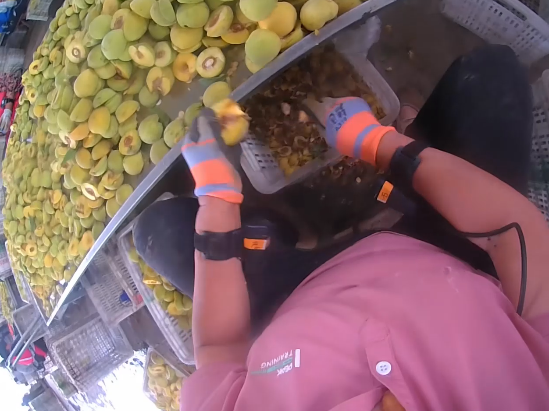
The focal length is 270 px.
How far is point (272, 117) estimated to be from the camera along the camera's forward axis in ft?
2.319

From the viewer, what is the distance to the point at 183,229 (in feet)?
1.316

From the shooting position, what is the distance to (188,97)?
50.2cm

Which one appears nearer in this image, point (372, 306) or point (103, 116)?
point (372, 306)

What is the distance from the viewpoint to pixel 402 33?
0.658 m

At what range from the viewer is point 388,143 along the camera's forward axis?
334mm

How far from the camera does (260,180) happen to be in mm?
602

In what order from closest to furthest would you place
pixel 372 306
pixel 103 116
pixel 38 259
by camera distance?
pixel 372 306
pixel 103 116
pixel 38 259

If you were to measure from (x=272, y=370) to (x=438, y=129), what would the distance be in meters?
0.351

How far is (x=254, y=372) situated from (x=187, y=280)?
0.779 ft

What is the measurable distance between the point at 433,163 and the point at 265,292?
535 millimetres

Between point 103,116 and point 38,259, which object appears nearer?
point 103,116

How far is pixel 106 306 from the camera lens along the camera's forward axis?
1071mm

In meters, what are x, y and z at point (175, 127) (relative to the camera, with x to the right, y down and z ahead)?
(-0.187, -0.151, 0.474)

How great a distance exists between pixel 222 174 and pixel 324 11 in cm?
27.3

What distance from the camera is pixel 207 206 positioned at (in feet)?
1.066

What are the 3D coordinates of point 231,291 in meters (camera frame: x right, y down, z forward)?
(-0.059, 0.118, 0.354)

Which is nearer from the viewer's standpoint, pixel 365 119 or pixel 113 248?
pixel 365 119

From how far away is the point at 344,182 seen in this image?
0.803 metres

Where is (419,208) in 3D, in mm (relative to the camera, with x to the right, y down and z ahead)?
(190, 1, 320)

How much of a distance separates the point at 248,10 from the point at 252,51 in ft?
0.237

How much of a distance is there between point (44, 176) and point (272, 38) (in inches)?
39.72

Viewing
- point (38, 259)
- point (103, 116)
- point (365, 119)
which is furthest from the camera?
point (38, 259)
